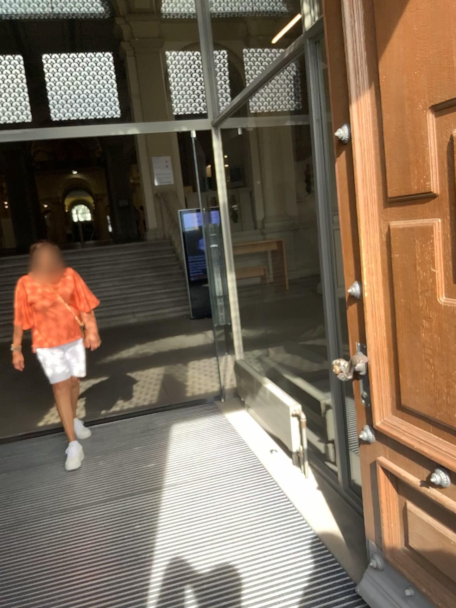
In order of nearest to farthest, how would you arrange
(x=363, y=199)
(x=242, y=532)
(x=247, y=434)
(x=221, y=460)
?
(x=363, y=199), (x=242, y=532), (x=221, y=460), (x=247, y=434)

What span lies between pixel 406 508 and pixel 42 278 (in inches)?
108

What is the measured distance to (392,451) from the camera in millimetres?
1685

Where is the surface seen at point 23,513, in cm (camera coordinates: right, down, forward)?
(-116, 123, 291)

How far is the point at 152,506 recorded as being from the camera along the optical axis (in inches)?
112

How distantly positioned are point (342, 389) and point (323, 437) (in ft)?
2.33

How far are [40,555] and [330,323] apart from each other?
180 cm

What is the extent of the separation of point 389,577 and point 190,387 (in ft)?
10.2

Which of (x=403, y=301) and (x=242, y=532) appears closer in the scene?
(x=403, y=301)

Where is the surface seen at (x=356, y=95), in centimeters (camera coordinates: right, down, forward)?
(39, -60, 153)

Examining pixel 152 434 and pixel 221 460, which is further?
pixel 152 434

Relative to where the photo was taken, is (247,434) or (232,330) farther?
(232,330)

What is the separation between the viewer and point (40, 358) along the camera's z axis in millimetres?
3543

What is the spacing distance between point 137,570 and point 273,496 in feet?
2.73

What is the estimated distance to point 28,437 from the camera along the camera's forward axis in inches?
160

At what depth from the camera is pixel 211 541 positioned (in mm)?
2467

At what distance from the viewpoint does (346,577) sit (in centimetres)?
212

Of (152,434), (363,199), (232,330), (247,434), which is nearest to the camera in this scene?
(363,199)

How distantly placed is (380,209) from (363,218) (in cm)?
8

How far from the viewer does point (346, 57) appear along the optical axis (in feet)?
5.13

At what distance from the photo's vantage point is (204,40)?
4.07 metres

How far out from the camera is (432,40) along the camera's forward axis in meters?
1.26

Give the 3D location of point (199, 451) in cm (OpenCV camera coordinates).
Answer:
(-19, 105, 348)
